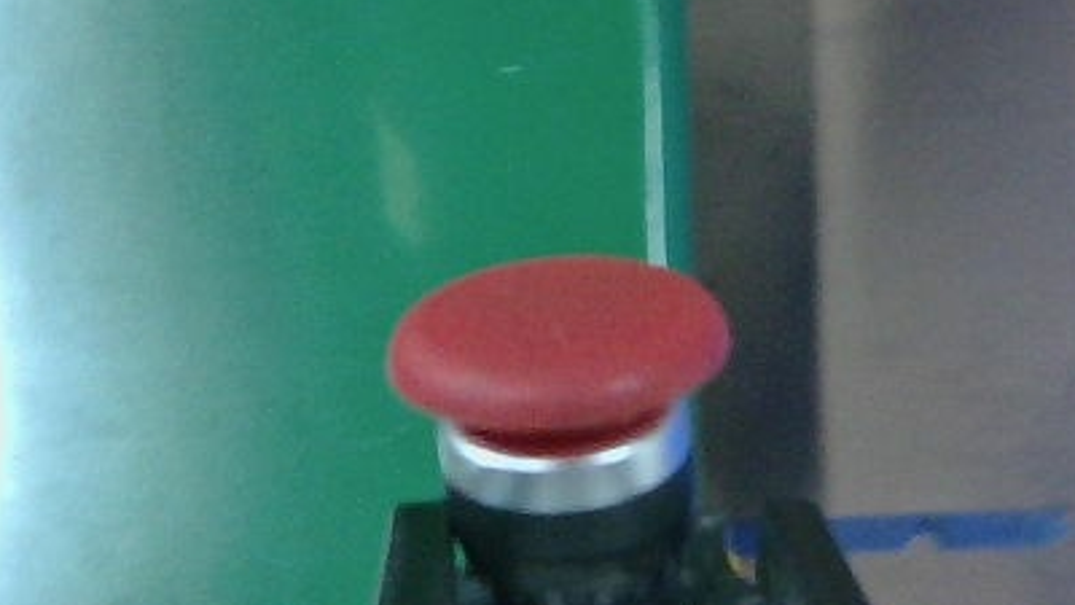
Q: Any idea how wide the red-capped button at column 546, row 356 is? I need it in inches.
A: 1.6 in
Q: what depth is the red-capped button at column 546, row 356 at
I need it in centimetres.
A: 14.8 cm
